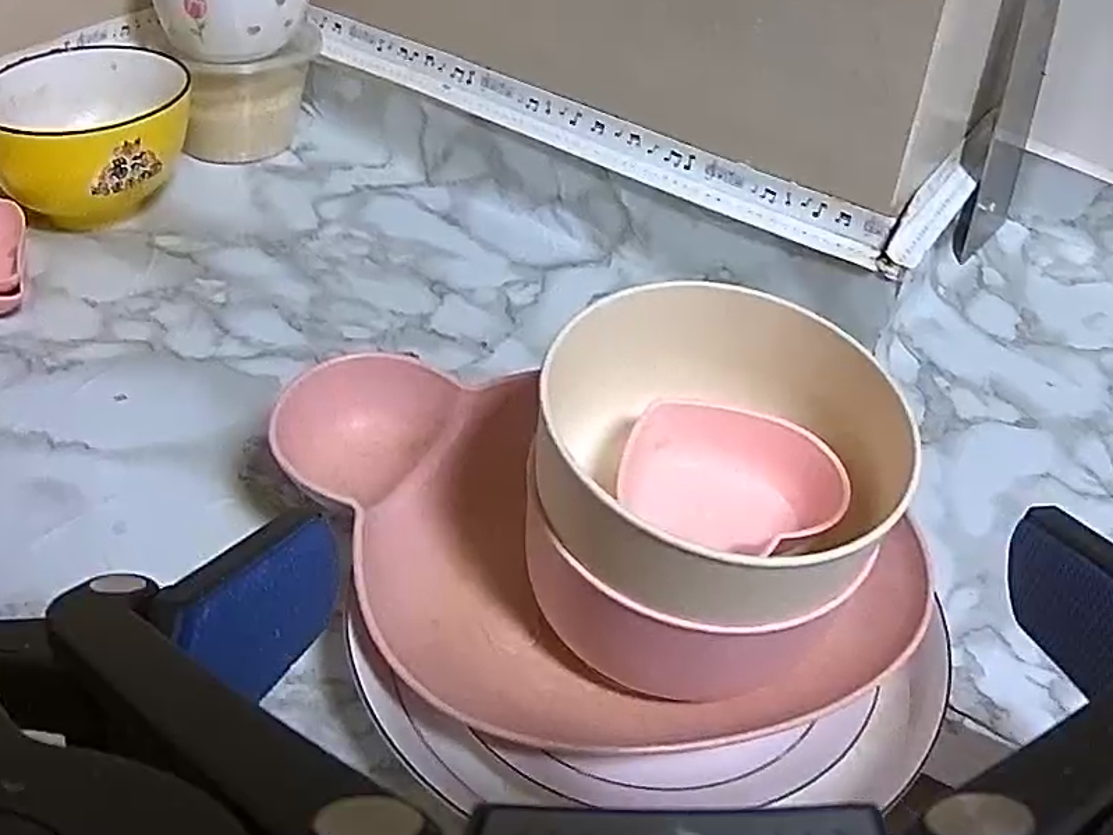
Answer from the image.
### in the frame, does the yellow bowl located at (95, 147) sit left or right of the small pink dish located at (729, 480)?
left

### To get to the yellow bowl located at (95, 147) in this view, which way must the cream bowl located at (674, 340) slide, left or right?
left

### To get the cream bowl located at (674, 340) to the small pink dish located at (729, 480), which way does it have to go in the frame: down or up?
down

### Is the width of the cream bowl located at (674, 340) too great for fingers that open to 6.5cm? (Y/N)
Y

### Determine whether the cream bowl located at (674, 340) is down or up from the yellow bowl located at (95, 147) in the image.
down

